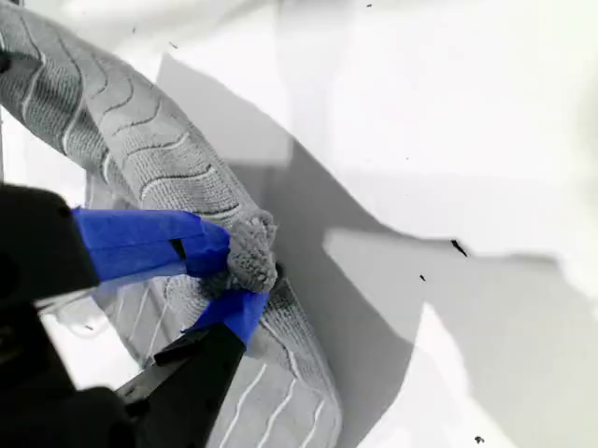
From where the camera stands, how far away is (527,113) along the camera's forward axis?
0.16 meters

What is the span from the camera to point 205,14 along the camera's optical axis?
0.766 ft

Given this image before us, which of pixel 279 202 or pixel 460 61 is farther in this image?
pixel 279 202

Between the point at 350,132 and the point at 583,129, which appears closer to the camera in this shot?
the point at 583,129

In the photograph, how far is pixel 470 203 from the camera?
0.17 metres

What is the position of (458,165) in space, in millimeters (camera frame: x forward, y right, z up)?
(174, 64, 24)

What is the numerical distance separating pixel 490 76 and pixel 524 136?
2.7 cm

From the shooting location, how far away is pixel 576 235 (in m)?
0.15

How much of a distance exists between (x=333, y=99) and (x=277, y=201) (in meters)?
0.06

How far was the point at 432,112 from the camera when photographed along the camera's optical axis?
0.583 ft

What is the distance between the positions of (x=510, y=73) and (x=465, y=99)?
0.02 metres

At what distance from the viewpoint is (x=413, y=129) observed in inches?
7.18

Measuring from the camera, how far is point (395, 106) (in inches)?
7.29

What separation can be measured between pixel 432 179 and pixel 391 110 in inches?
1.40

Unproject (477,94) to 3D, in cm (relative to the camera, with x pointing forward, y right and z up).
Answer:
(16.7, 6.9, 5.1)

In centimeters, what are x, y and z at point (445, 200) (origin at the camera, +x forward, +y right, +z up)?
(17.9, 6.0, 1.0)

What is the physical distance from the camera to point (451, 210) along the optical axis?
7.00 inches

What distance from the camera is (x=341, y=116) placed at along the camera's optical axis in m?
0.20

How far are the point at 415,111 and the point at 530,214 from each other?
0.203ft

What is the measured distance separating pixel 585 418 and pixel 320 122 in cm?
16.5
